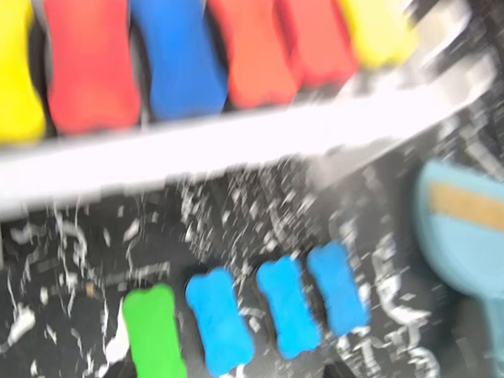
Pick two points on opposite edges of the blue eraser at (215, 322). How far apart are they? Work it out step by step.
Real size ≈ 3.3 cm
Endpoints: (199, 328), (240, 315)
Apparent size = √((240 − 199)² + (328 − 315)²) = 43 px
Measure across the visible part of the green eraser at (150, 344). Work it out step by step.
Real size ≈ 3.4 cm
Endpoints: (130, 348), (178, 339)
Apparent size = √((178 − 130)² + (348 − 339)²) = 49 px
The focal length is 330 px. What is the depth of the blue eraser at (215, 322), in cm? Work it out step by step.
Distance = focal length × real size ÷ apparent size = 330 × 3.3 ÷ 43 = 25.3 cm
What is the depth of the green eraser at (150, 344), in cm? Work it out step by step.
Distance = focal length × real size ÷ apparent size = 330 × 3.4 ÷ 49 = 22.9 cm
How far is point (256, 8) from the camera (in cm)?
17.8
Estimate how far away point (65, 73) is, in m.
0.143
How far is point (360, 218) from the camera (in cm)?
33.2
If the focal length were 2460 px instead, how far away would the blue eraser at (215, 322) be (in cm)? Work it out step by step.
Distance = focal length × real size ÷ apparent size = 2460 × 3.3 ÷ 43 = 188.8 cm
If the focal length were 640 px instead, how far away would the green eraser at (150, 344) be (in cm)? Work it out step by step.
Distance = focal length × real size ÷ apparent size = 640 × 3.4 ÷ 49 = 44.4 cm
